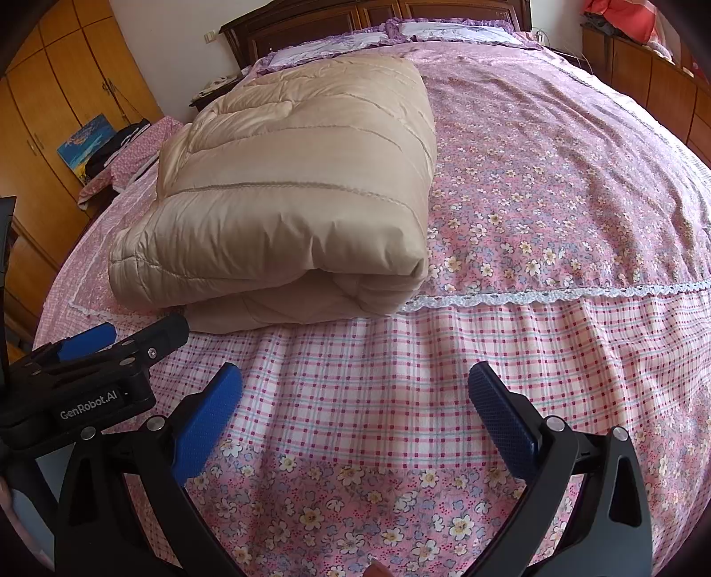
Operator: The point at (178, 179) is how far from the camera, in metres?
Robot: Depth: 0.148 metres.
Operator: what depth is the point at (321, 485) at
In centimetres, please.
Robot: Approximately 10.9 centimetres.
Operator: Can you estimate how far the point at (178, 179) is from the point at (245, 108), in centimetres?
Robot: roughly 8.0 centimetres
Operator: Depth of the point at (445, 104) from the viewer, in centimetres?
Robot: That's 32.1 centimetres.
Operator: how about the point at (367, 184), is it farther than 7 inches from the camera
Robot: Nope
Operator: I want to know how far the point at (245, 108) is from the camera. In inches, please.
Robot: Close to 6.7 inches.
